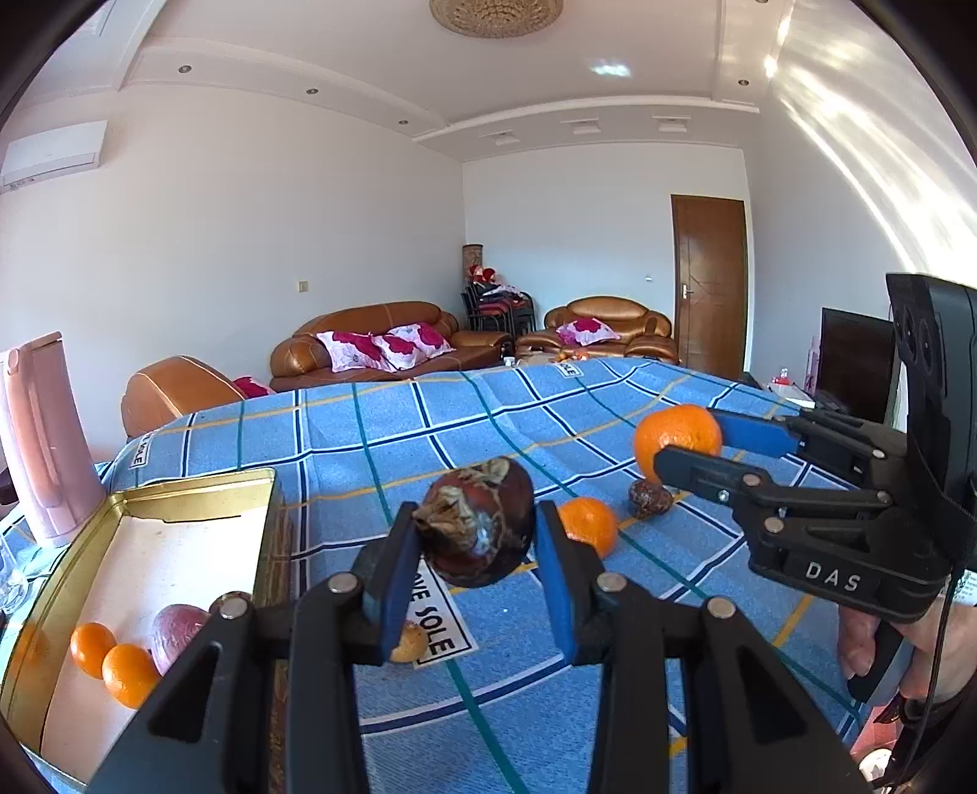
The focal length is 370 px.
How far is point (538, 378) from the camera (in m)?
0.523
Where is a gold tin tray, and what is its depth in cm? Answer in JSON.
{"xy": [208, 497], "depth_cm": 26.9}
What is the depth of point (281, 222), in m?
2.305
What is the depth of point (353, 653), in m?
0.063
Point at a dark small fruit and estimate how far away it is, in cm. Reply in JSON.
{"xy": [476, 517], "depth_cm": 10.8}
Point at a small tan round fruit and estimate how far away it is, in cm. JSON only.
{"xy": [412, 646], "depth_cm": 16.3}
